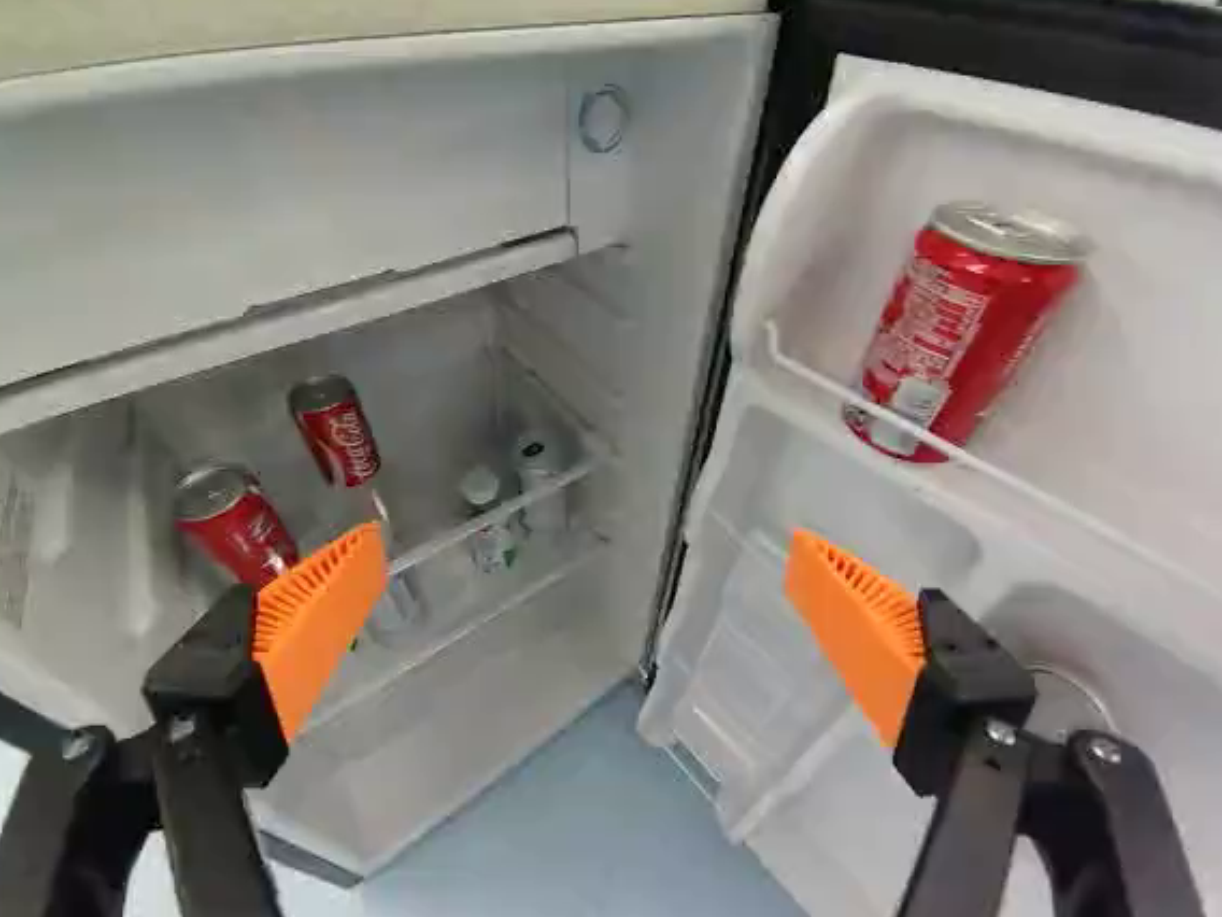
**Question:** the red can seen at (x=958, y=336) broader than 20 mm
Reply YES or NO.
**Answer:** YES

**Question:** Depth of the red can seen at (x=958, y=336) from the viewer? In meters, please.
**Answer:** 0.196 m

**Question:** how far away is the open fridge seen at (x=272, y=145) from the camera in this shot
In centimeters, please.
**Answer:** 22.9 cm

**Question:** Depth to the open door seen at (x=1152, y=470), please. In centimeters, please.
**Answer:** 20.0 cm

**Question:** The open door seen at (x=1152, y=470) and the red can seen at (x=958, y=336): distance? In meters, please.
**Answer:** 0.098 m

